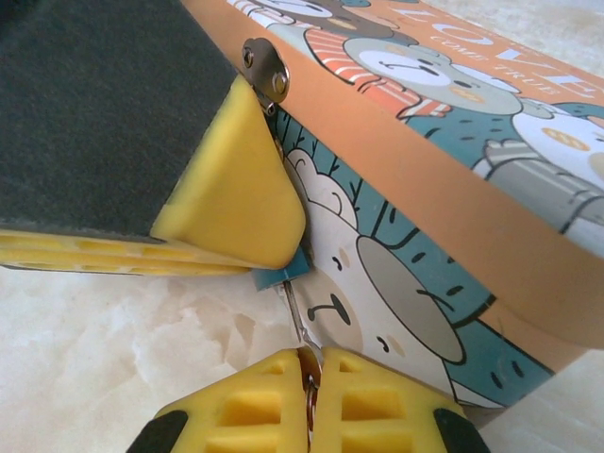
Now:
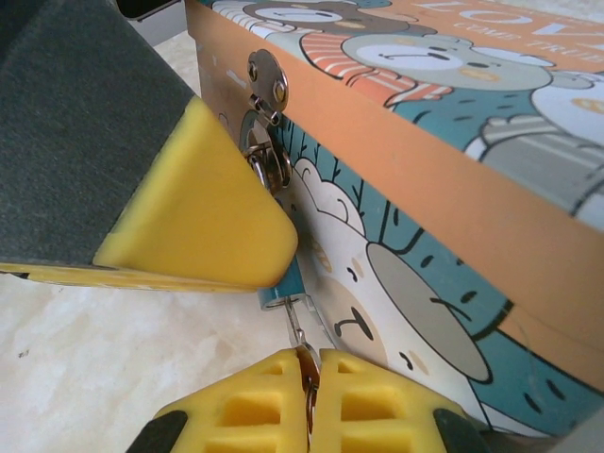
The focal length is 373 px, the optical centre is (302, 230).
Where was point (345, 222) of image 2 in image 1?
moved
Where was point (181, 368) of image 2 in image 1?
[133, 310]
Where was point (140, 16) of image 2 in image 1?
out of view
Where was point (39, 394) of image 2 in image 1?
out of view
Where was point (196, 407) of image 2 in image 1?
on the gripper
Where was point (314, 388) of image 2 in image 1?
on the gripper
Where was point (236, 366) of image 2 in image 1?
[193, 300]
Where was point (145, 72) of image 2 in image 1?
moved
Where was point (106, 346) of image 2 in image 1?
[32, 302]
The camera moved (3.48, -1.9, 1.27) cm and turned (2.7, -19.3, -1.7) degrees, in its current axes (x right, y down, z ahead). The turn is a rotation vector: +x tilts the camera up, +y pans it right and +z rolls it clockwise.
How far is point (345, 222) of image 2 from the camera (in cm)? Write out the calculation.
Match in image 1: it moved, so can't triangulate
Depth ≈ 8.4 cm
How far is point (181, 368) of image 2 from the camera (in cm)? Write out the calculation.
Match in image 1: (133, 310)
Lens distortion: small
Corrected for the turn = (133, 310) rotated by (-2.7, 19.3, 1.7) degrees = (266, 318)
Shift in x = 266 − 181 = 85 px
Pixels from centre = 266 − 302 = -36 px
Depth = (focal length × move right − pixels from centre × move ahead) ÷ shift = (373 × 3.48 − (-36) × 1.27) ÷ 85 = (1298.04 − (-45.72)) ÷ 85 = 1343.76 ÷ 85 = 15.8 cm
